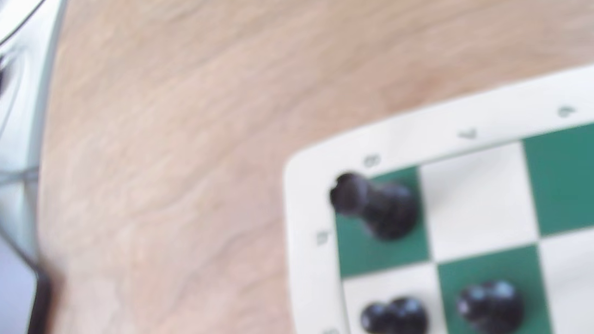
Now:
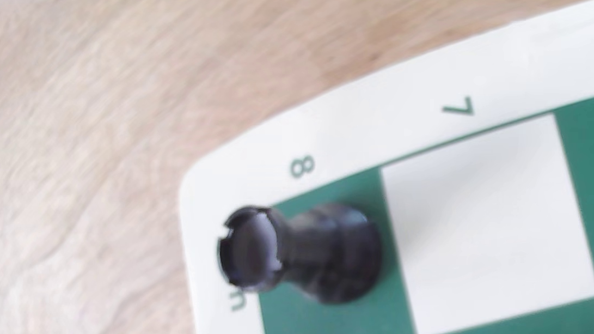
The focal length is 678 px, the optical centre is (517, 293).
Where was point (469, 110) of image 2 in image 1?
[473, 136]
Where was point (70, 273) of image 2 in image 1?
[185, 219]
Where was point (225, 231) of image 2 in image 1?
[335, 184]
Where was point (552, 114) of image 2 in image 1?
[520, 141]
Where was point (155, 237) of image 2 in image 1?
[263, 197]
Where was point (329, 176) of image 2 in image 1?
[388, 168]
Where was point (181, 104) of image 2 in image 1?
[289, 114]
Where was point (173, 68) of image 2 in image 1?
[283, 89]
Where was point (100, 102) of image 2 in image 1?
[220, 104]
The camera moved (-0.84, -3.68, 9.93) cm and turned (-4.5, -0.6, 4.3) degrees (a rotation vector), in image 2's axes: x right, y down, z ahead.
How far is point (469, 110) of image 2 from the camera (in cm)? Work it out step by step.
Match in image 1: (473, 136)
Lens distortion: too large to triangulate
Depth by eye ≈ 13.4 cm
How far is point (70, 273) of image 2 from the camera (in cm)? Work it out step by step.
Match in image 1: (185, 219)
Lens distortion: too large to triangulate
Depth by eye ≈ 16.6 cm
